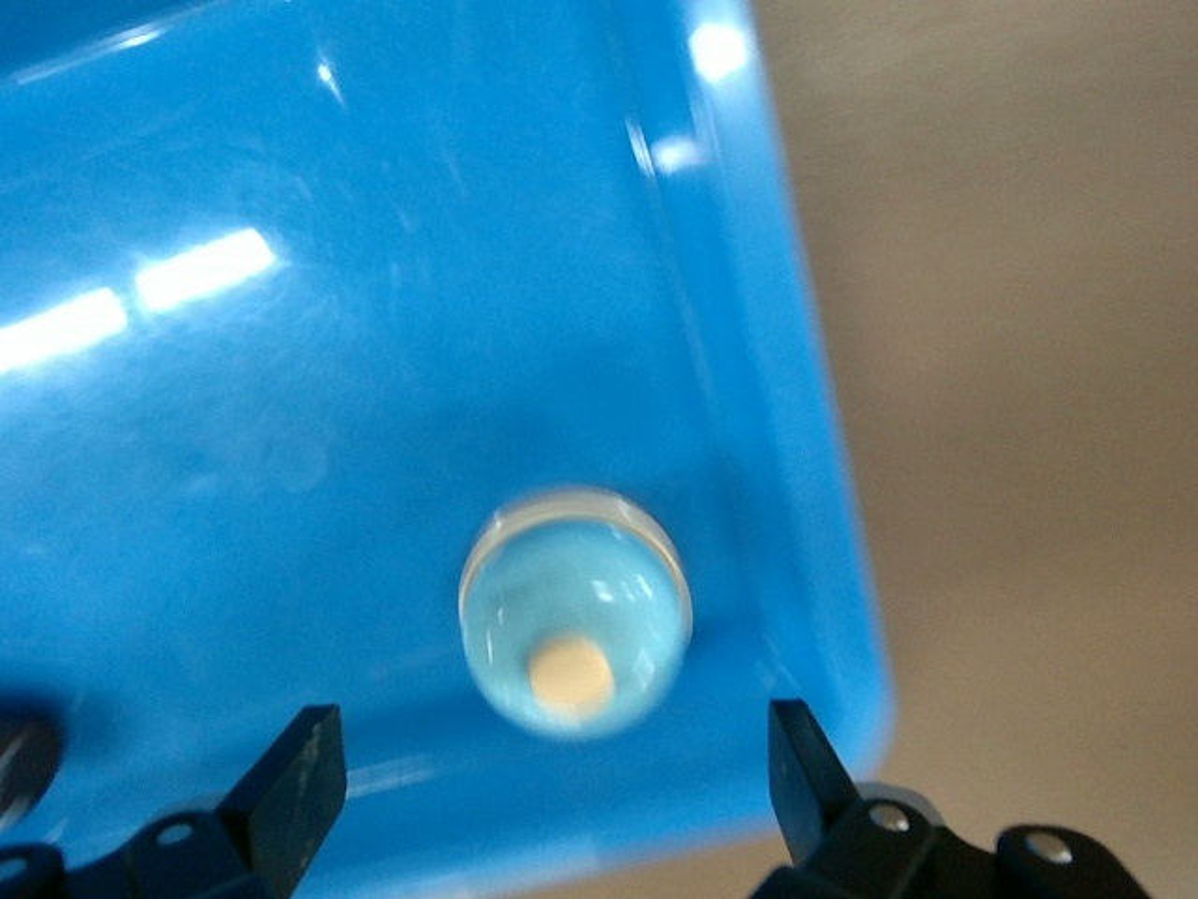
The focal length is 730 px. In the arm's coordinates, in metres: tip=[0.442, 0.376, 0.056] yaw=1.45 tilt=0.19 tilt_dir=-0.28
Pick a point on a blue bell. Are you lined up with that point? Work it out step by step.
Blue bell: pixel (575, 611)
Where the gripper would land: (560, 674)
Offset right in the picture ~ 0.003 m
Offset up in the picture ~ 0.015 m
Picture right, in the arm's axes = (cos(yaw), sin(yaw)) = (cos(1.45), sin(1.45)) = (0.121, 0.993)
Picture up, in the arm's axes = (-sin(yaw), cos(yaw)) = (-0.993, 0.121)
Move = offset right * picture right + offset up * picture up = 0.003 * (0.121, 0.993) + 0.015 * (-0.993, 0.121) = (-0.015, 0.005) m
Target = tip + move = (0.442, 0.376) + (-0.015, 0.005) = (0.427, 0.381) m
Length of the move = sqrt((-0.015)**2 + 0.005**2) = 0.016 m
Lined up (within 0.02 m)? 0.016 < 0.02, so yes
